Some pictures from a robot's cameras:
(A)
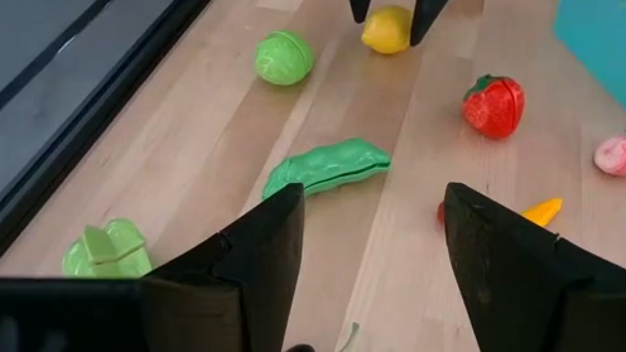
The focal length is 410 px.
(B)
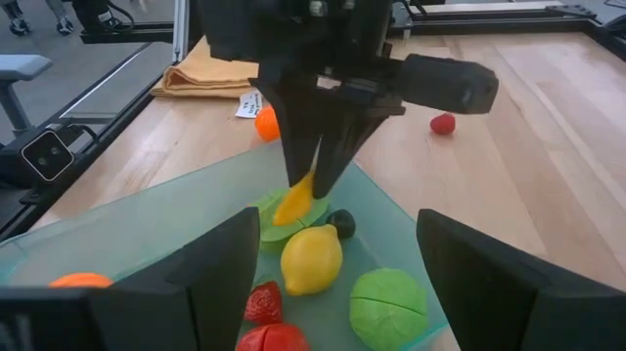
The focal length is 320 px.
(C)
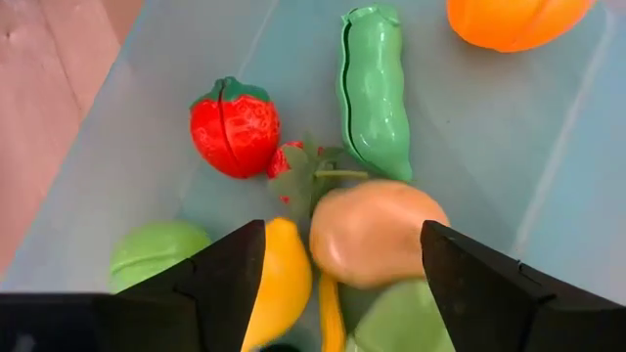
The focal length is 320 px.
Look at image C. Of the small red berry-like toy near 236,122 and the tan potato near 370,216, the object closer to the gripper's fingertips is the tan potato.
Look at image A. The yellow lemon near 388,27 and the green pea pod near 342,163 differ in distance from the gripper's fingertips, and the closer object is the green pea pod.
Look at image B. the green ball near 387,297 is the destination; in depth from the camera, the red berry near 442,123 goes closer
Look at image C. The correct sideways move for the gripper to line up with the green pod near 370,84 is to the right.
